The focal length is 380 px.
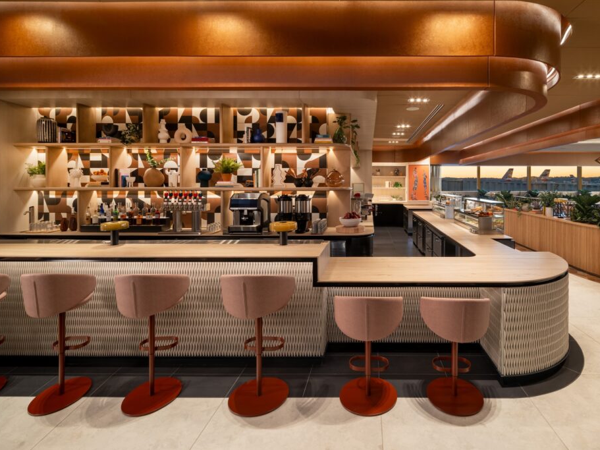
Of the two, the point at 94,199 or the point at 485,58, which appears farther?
the point at 94,199

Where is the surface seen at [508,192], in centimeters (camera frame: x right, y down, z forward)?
(531, -82, 981)

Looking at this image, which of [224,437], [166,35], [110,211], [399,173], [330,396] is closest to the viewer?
[224,437]

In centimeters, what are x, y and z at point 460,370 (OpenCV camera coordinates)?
(110, 100, 264)

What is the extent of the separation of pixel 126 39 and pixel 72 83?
907mm

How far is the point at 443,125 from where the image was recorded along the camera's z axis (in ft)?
30.0

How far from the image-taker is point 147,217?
18.4 feet

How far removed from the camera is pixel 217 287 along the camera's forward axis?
3.25 metres

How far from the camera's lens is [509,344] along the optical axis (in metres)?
2.93

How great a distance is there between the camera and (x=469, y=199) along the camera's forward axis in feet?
21.6

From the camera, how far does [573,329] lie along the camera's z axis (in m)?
4.11

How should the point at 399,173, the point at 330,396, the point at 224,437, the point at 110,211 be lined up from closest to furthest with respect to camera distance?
the point at 224,437
the point at 330,396
the point at 110,211
the point at 399,173

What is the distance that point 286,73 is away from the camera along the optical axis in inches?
152

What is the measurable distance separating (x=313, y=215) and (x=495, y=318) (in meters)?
3.19

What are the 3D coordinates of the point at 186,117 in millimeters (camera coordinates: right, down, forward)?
(-1722, -1622, 5772)

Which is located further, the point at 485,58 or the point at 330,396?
the point at 485,58

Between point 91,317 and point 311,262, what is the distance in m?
1.98

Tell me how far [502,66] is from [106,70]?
4.02 meters

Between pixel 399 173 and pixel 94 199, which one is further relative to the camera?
pixel 399 173

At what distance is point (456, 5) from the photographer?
11.3 feet

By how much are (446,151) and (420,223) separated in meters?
7.41

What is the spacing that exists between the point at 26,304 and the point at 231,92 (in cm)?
323

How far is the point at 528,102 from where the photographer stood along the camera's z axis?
4533 millimetres
